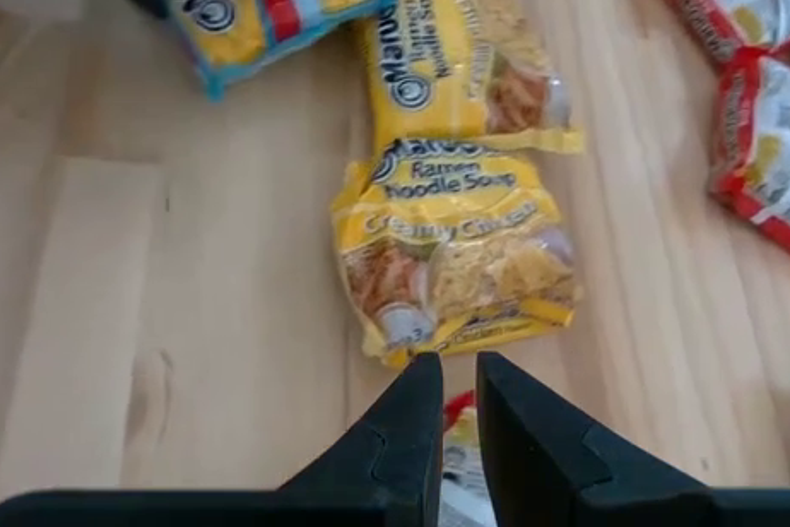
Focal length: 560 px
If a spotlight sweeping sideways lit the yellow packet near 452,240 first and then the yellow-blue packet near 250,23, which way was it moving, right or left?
Left
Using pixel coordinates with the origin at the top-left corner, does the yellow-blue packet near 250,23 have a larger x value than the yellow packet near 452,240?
No
